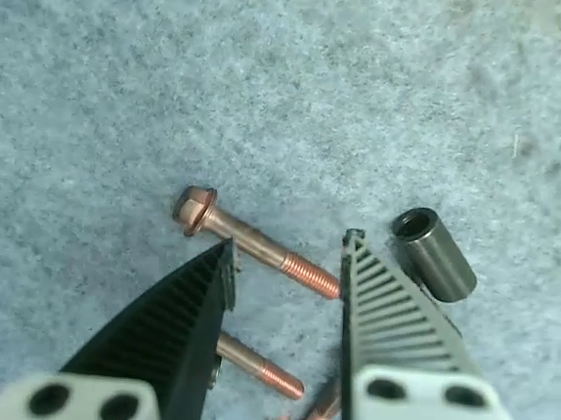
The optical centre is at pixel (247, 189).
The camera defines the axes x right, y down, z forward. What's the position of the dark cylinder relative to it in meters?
0.061, 0.018, 0.153
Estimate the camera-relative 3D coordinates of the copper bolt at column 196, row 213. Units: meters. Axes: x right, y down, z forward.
-0.018, 0.009, 0.155
